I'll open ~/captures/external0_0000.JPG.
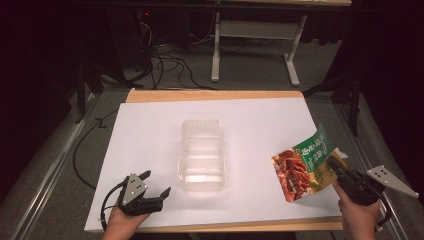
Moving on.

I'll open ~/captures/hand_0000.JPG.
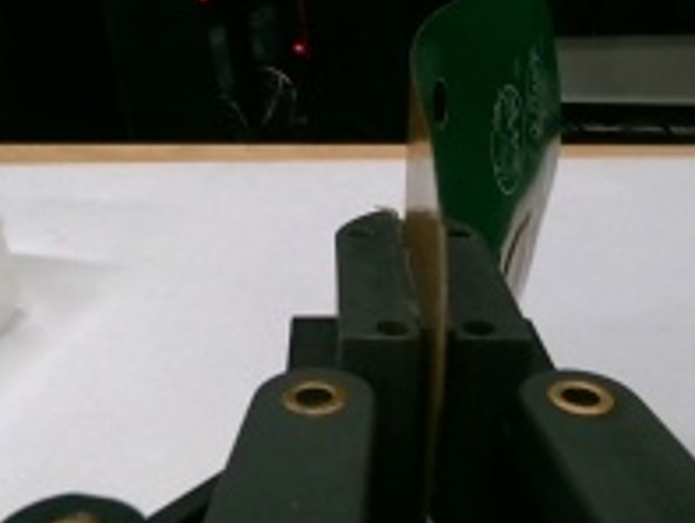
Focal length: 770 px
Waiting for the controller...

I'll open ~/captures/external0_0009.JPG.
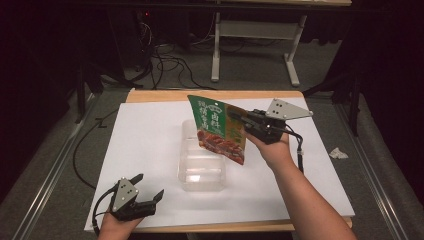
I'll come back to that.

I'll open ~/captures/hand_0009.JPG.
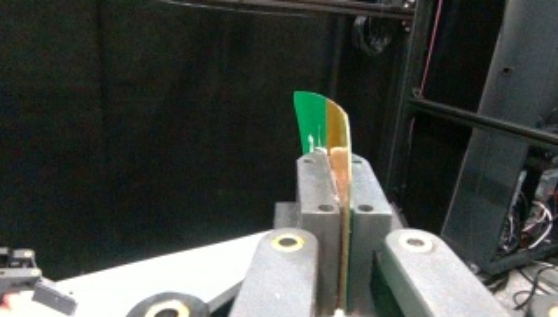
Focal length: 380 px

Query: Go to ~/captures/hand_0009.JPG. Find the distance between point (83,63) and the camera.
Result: 100.9 cm
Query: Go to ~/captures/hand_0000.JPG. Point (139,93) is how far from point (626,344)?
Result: 143.5 cm
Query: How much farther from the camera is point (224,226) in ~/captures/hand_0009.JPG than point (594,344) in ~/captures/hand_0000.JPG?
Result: 103.1 cm
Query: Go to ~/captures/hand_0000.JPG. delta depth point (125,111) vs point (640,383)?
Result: 125.7 cm
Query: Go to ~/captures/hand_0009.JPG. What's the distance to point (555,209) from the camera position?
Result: 165.0 cm
